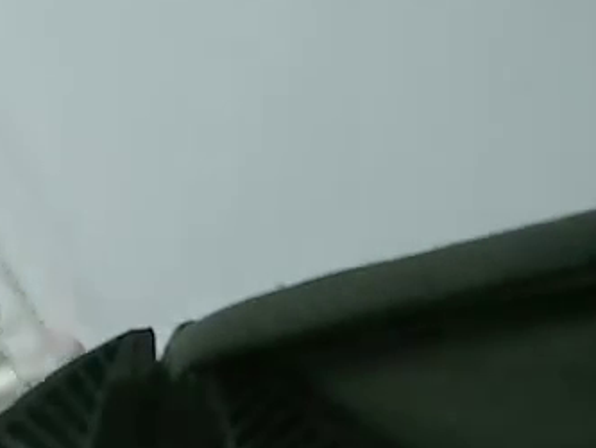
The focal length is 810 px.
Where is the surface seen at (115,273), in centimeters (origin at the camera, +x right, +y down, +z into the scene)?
(-13.8, 3.7, 60.1)

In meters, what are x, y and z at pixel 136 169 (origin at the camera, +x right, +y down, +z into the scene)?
(-0.117, -0.040, 0.579)

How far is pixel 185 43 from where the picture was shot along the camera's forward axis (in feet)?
1.814

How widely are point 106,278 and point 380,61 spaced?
256 mm

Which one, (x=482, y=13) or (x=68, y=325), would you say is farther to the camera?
(x=68, y=325)

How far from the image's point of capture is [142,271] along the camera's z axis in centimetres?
59.8

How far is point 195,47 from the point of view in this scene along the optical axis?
55.3 centimetres

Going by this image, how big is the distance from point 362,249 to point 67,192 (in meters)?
0.221

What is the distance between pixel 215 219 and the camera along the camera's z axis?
582mm

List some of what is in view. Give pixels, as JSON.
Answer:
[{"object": "shirt", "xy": [503, 391]}]

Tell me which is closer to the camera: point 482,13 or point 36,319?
point 482,13

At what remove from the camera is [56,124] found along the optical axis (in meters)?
0.577

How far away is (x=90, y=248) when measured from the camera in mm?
598

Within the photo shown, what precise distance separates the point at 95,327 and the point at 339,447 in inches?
21.25

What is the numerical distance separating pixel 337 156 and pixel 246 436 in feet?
1.533

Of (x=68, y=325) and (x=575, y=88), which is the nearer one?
(x=575, y=88)

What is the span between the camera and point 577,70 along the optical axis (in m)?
0.539

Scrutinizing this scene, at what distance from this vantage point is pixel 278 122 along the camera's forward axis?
1.842ft
